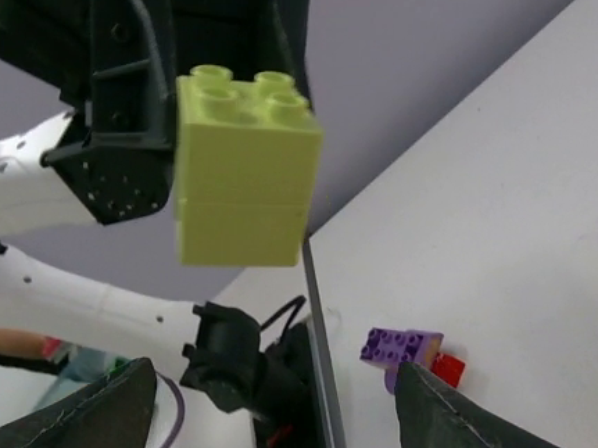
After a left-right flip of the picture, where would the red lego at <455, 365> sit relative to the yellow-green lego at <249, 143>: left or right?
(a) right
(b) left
(b) left
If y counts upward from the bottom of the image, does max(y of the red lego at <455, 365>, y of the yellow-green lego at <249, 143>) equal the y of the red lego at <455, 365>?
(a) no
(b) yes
(a) no
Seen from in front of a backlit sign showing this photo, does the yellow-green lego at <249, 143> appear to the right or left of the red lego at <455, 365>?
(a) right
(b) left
(b) left
